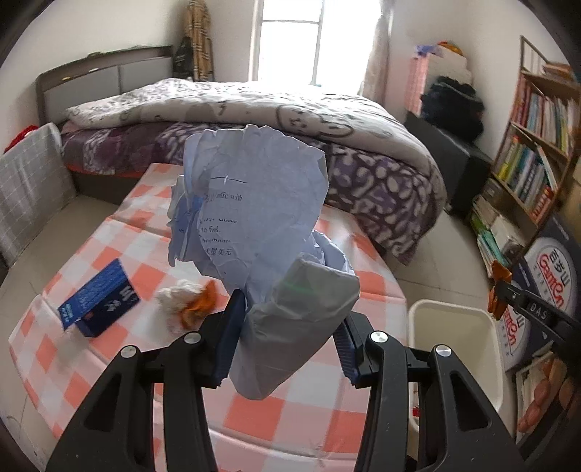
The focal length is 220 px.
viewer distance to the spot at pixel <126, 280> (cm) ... 26.3
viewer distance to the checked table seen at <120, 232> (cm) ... 36.9
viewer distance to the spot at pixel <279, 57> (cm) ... 192.0
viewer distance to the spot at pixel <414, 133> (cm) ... 165.3
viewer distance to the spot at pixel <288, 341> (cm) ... 8.6
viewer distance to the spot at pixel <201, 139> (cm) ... 12.2
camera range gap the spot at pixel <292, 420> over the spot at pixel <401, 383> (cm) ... 14.2
